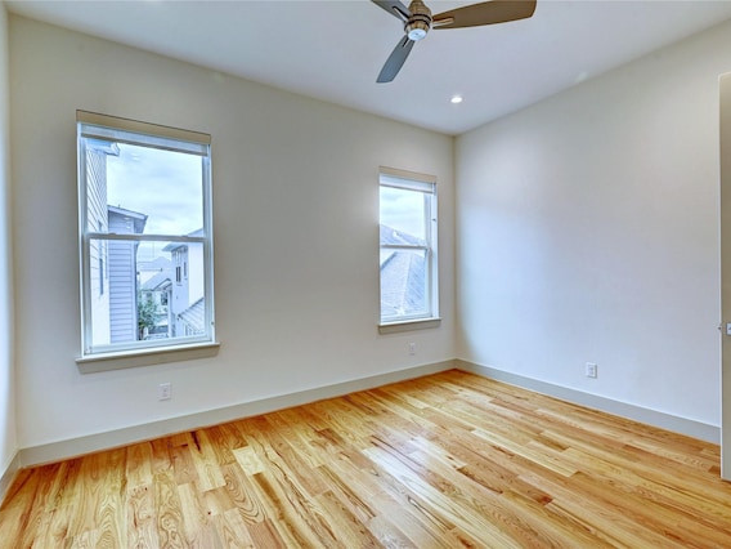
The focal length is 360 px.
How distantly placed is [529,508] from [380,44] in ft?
9.78

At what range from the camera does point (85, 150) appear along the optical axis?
8.23ft

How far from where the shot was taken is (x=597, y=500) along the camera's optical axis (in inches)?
73.4

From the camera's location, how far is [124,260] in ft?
8.62

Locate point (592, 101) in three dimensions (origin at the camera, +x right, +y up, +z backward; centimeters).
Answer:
(193, 147, -302)

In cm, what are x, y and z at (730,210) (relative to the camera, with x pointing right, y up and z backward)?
(207, 36, -199)

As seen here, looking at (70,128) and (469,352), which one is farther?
(469,352)

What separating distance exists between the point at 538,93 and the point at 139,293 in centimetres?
375

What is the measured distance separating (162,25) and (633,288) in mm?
3874

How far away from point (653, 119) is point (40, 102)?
167 inches

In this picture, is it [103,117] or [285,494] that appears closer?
[285,494]

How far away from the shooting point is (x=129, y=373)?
2.58 metres

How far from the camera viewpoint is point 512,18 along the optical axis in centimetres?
186

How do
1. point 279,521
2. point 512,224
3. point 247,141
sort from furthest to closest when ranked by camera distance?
point 512,224 → point 247,141 → point 279,521

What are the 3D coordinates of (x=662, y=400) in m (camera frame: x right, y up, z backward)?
(2.24, -0.95, -2.67)

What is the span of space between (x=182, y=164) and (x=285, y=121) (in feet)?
3.11

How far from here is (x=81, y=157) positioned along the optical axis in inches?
98.0

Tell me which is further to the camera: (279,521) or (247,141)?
(247,141)

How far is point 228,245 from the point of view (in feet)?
9.68

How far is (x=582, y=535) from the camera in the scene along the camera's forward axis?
1625 mm

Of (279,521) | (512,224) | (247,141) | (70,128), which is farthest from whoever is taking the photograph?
(512,224)

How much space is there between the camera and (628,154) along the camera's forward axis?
9.23ft

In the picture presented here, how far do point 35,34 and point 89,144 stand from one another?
68cm
